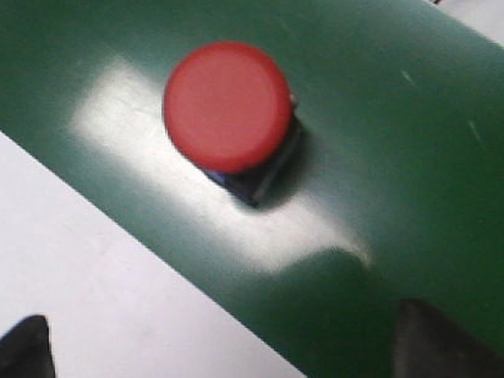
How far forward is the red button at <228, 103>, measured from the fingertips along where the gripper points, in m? 0.055
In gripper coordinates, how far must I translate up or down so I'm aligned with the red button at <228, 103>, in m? up by 0.037
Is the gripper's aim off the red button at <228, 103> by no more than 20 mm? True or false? false
